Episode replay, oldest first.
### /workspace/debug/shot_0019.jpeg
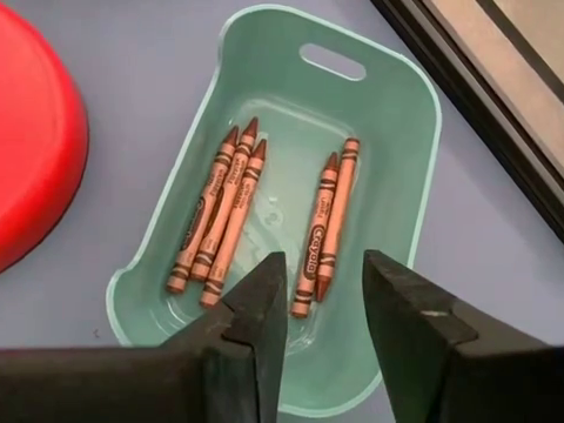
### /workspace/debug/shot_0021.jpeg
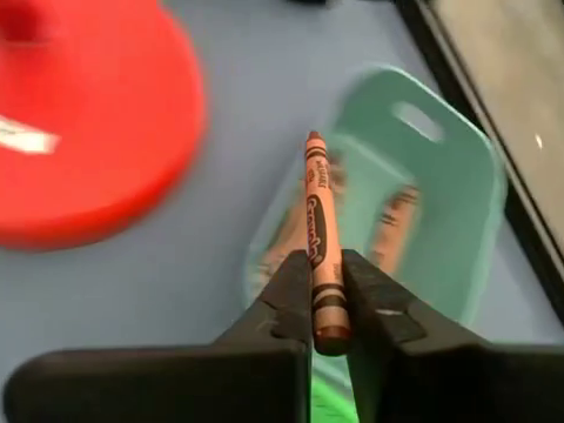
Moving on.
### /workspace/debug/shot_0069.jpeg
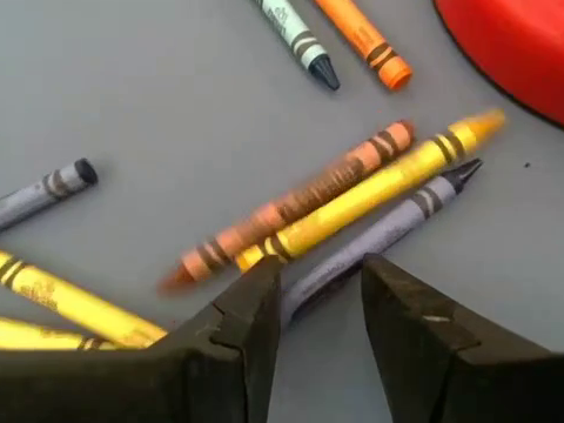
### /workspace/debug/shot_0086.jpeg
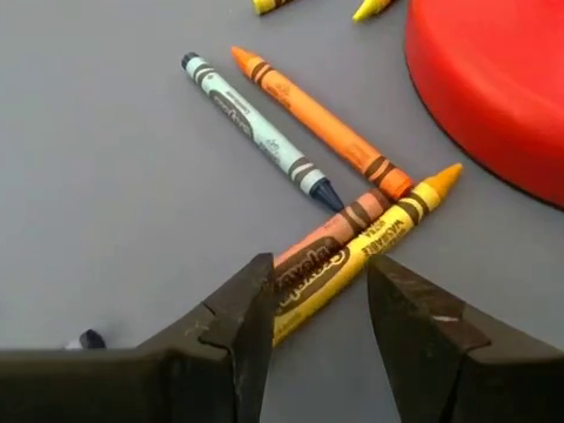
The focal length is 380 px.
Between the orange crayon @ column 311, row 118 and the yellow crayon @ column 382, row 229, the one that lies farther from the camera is the orange crayon.
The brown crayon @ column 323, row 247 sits 11.1 centimeters from the camera.
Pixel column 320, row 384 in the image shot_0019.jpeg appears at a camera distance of 15.1 centimeters.
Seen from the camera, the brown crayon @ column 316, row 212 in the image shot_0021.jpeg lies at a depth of 11.5 centimeters.
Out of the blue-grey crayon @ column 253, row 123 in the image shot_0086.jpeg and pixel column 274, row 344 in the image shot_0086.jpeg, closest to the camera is pixel column 274, row 344 in the image shot_0086.jpeg.
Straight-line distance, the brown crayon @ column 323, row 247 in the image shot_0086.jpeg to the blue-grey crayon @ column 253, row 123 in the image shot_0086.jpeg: 5.1 centimeters.
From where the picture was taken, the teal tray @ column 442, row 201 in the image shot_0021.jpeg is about 24.3 centimeters away.
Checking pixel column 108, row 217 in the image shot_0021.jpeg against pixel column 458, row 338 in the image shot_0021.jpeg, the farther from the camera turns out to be pixel column 108, row 217 in the image shot_0021.jpeg.
